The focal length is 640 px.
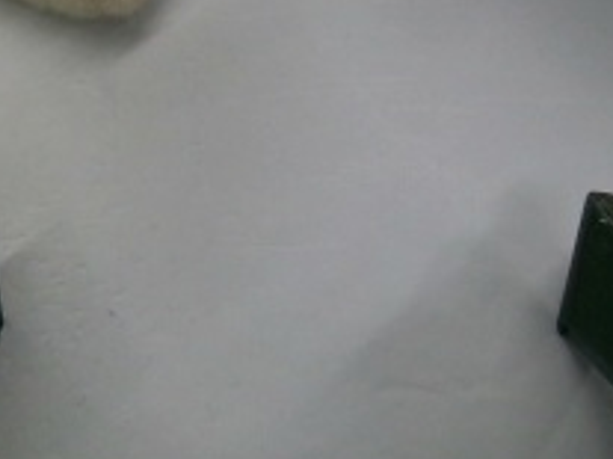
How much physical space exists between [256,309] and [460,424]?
0.035 metres

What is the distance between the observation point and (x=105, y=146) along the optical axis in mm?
109

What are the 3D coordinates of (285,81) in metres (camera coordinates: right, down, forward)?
(-0.004, -0.028, 0.120)

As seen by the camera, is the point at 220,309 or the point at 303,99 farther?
the point at 303,99

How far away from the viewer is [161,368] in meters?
0.094

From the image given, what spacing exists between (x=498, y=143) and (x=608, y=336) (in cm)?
4.5

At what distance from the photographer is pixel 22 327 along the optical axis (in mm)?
93

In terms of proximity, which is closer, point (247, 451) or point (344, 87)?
point (247, 451)

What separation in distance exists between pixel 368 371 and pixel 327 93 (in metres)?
0.052

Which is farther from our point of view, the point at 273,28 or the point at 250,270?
the point at 273,28

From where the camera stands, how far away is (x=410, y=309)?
10.4cm

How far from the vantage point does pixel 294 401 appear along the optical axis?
94mm

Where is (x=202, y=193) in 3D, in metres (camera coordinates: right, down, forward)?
(-0.018, -0.006, 0.108)

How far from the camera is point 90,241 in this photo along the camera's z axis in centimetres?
10.1

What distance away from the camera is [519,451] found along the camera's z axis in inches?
3.79

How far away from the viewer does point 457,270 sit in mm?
108

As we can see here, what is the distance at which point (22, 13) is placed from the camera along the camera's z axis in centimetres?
11.9

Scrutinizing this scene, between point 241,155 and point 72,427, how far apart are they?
0.052m

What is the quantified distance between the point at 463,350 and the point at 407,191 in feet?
0.094

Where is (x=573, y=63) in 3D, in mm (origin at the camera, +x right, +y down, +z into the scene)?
(52, -32, 132)
